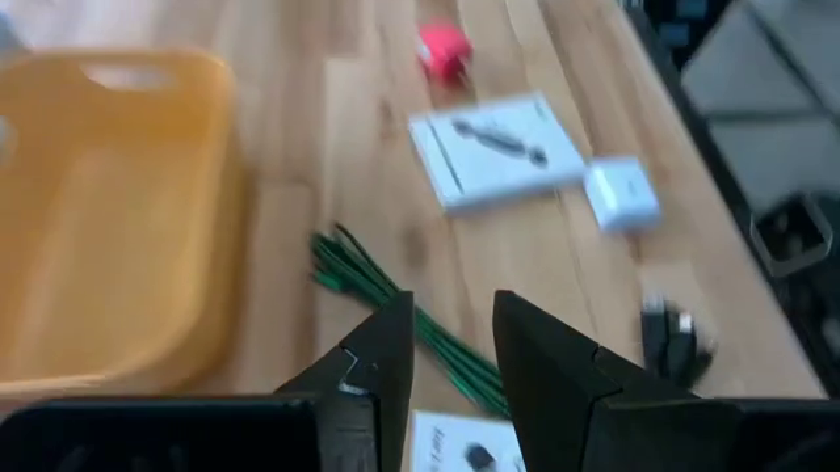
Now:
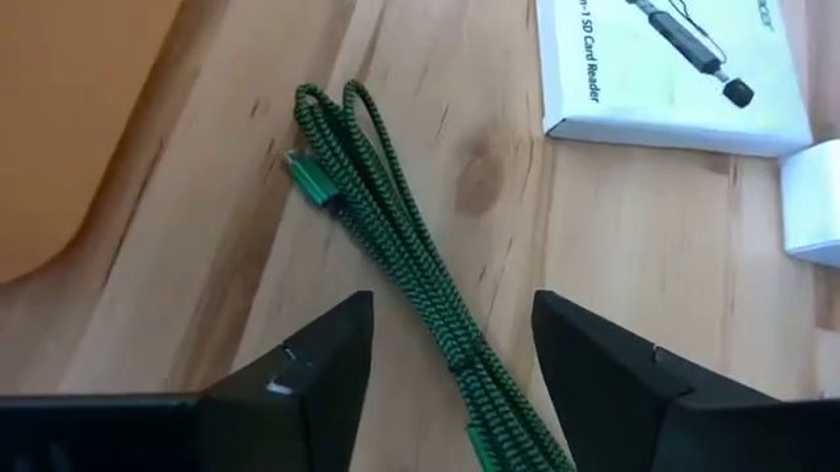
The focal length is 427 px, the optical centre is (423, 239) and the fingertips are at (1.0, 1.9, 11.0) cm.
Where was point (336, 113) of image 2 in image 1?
[333, 244]
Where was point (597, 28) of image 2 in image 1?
[450, 152]
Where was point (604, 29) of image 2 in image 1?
[454, 152]
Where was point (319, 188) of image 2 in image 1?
[334, 281]
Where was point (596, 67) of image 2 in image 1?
[456, 173]
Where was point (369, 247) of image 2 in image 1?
[371, 303]
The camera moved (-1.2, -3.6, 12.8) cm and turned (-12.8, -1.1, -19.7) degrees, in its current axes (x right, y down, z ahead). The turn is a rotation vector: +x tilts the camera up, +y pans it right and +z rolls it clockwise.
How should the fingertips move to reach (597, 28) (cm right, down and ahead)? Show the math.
Same point in image 1: (450, 152)
Lens distortion: small
Without the rotation = (450, 152) rotated by (12.8, 1.1, 19.7) degrees = (507, 65)
Disparity in x = 507 - 597 = -90 px
Pixels from centre = 507 - 423 = 84 px
Depth = (focal length * move right - pixels from centre * move ahead) / disparity = (427 * (-1.2) - 84 * 12.8) / (-90) = (-512.4 - 1075.2) / (-90) = -1587.6 / (-90) = 17.6 cm
Right of the camera: about 7.3 cm
Down from the camera: about -8.8 cm
From the fingertips = (right, down, depth) - fingertips = (7.3, -8.8, 17.6) - (1.0, 1.9, 11.0) = (6.3, -10.7, 6.6) cm
Between the fingers? no
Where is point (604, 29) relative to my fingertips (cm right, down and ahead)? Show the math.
Same point in image 1: (454, 152)
Lens distortion: small
Without the rotation = (454, 152) rotated by (12.8, 1.1, 19.7) degrees = (511, 67)
Disparity in x = 511 - 604 = -93 px
Pixels from centre = 511 - 423 = 88 px
Depth = (focal length * move right - pixels from centre * move ahead) / disparity = (427 * (-1.2) - 88 * 12.8) / (-93) = (-512.4 - 1126.4) / (-93) = -1638.8 / (-93) = 17.6 cm
Right of the camera: about 7.6 cm
Down from the camera: about -8.8 cm
From the fingertips = (right, down, depth) - fingertips = (7.6, -8.8, 17.6) - (1.0, 1.9, 11.0) = (6.6, -10.7, 6.6) cm
Between the fingers? no
